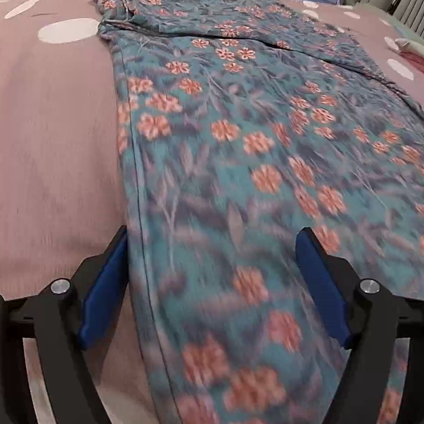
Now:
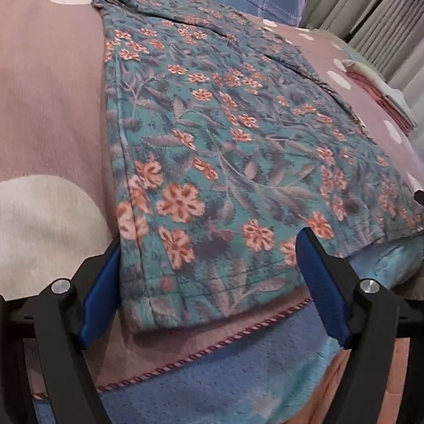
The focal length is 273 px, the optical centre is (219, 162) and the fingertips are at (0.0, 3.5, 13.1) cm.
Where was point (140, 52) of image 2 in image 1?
[170, 113]
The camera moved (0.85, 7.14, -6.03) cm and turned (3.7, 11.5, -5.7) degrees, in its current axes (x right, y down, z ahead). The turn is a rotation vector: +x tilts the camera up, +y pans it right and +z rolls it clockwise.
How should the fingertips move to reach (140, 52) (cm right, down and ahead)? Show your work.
In image 1: (170, 113)
Lens distortion: too large to triangulate
Estimated depth ≈ 21.9 cm
Right of the camera ≈ -6.9 cm
Down from the camera ≈ -9.7 cm
Offset = (right, down, depth) - fingertips = (-6.9, -9.7, 21.9) - (0.0, 3.5, 13.1) = (-6.9, -13.2, 8.8) cm
Between the fingers? no
